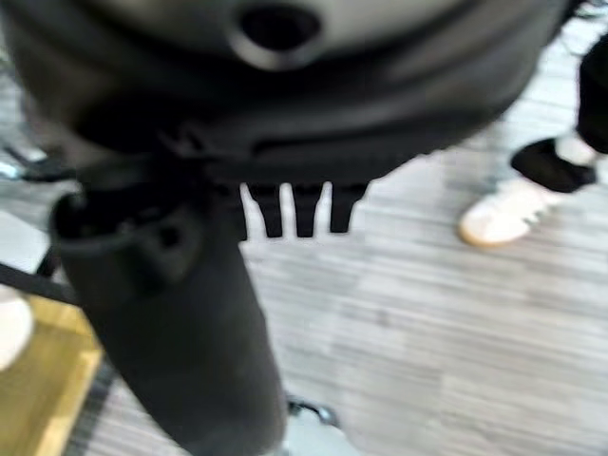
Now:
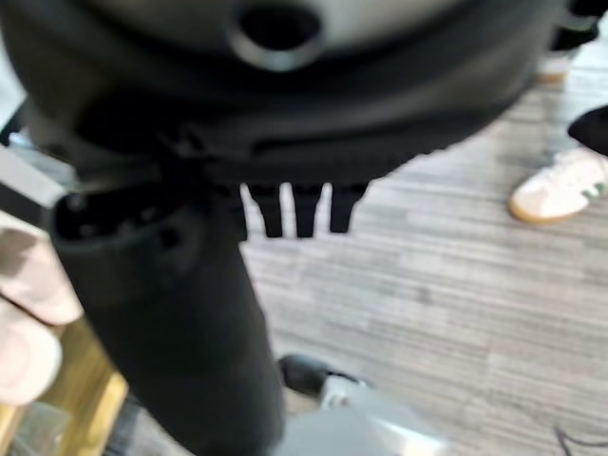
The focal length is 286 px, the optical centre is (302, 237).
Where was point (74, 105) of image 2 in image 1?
on the gripper
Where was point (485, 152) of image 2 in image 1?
[436, 178]
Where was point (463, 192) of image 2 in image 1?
[417, 215]
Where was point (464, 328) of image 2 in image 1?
[420, 350]
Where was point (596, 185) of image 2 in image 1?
[535, 213]
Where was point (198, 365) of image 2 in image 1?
on the gripper
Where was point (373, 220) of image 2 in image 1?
[334, 242]
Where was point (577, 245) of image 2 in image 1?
[519, 268]
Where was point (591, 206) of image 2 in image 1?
[531, 232]
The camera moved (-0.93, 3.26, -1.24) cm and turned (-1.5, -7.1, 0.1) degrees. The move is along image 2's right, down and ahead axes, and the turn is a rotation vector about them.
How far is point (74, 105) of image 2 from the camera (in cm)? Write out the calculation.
Same point in image 1: it moves with the camera, so can't triangulate
Depth by eye ≈ 4.5 cm
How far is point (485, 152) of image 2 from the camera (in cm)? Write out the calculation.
Same point in image 1: (436, 178)
Lens distortion: small
Without the rotation = (436, 178) rotated by (1.5, 7.1, -0.1) degrees = (483, 165)
Parallax in y = 165 − 152 = 13 px
Pixels from centre = 165 − 237 = -72 px
Depth = (focal length × move down − pixels from centre × move ahead) / parallax = (286 × 3.26 − (-72) × (-1.24)) / 13 = (932.36 − 89.28) / 13 = 843.08 / 13 = 64.9 cm
